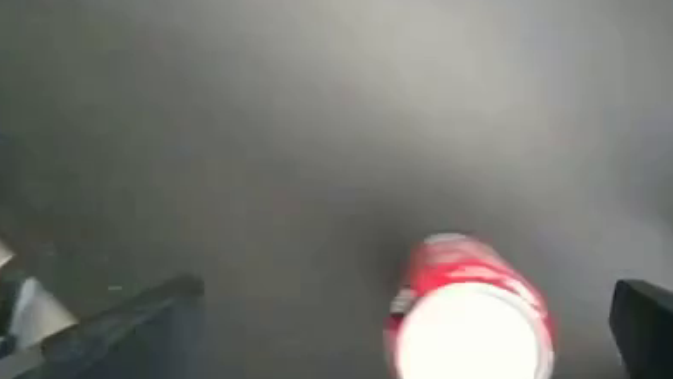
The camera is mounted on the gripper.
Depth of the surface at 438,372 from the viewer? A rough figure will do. 8 inches
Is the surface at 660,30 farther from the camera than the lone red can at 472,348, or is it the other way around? the surface at 660,30
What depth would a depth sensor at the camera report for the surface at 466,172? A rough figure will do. 12 inches
